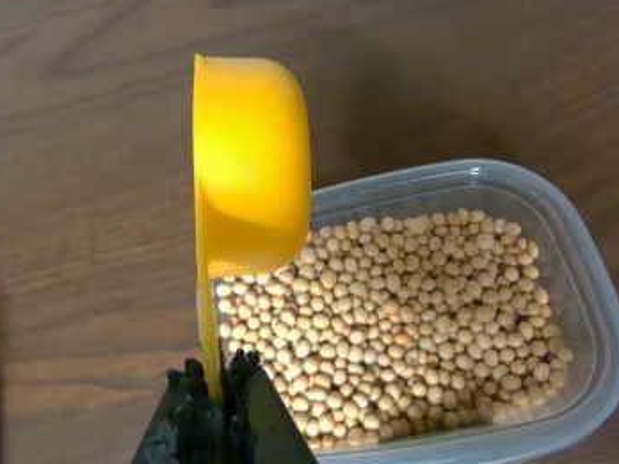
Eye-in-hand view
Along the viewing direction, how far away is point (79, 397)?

0.318 m

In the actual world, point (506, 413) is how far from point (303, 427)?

0.082 m

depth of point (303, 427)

0.241 m

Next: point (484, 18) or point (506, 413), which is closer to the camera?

point (506, 413)

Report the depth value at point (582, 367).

0.243 m

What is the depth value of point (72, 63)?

0.401 m

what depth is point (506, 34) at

0.365 m

